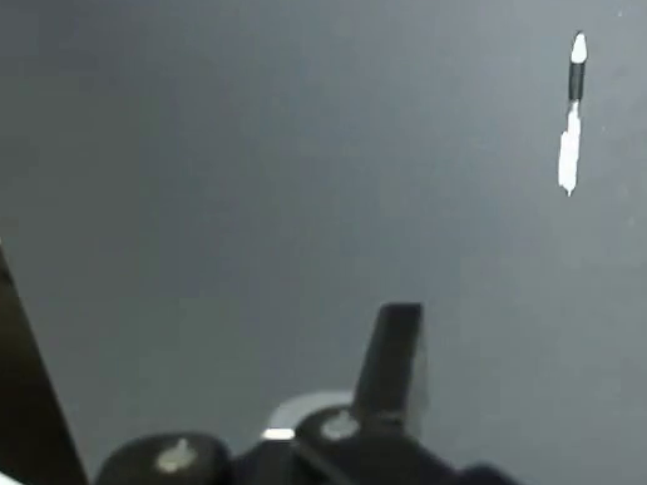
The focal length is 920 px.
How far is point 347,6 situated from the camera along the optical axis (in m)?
0.746

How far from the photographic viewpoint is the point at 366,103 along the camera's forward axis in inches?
30.55

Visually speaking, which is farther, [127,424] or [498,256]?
[127,424]

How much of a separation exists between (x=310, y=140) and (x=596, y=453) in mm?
409

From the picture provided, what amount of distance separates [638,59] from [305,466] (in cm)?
67.0

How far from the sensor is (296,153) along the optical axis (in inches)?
31.84

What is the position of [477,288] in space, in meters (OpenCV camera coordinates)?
(0.139, 0.042, 0.824)

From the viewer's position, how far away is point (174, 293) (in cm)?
89.6

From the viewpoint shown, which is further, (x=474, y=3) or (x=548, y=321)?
(x=548, y=321)

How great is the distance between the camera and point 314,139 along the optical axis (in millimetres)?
801

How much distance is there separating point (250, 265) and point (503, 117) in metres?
0.271

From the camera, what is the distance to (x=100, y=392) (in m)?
0.966

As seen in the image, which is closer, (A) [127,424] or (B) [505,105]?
(B) [505,105]

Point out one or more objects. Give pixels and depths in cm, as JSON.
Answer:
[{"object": "pen", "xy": [573, 107], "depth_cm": 73.5}, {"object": "table", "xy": [263, 89], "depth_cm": 79.2}]

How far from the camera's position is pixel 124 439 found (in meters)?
0.987

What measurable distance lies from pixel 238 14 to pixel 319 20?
0.215 feet

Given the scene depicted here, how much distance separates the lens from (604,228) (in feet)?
2.537

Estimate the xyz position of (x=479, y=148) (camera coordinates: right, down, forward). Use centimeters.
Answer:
(13.2, -8.0, 76.9)
